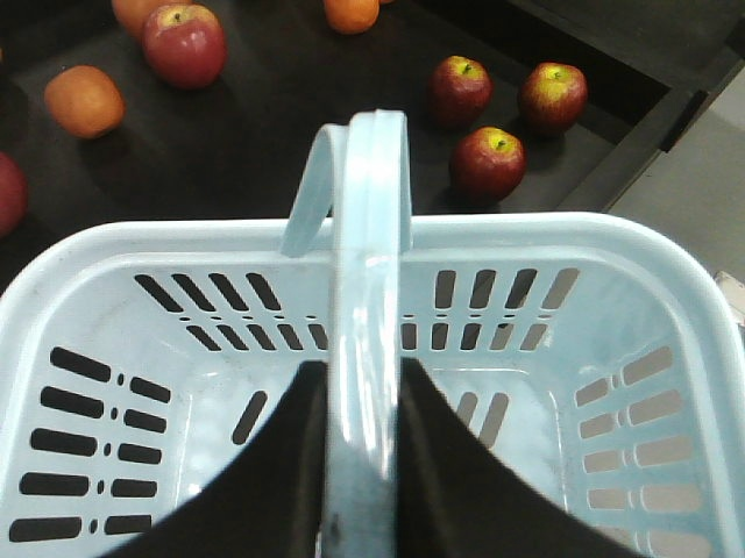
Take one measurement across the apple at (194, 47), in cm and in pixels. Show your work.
True size ≈ 9.0 cm
Endpoints: (143, 47), (226, 47)
Size in pixels = 226 - 143 = 83 px
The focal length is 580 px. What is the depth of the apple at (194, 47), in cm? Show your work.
Distance from the camera = focal length * true size / size in pixels = 580 * 9.0 / 83 = 62.9 cm
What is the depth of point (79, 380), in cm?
25.9
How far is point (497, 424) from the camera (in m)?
0.327
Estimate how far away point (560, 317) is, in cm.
27.2
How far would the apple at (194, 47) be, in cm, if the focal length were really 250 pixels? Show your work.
Distance from the camera = focal length * true size / size in pixels = 250 * 9.0 / 83 = 27.1 cm
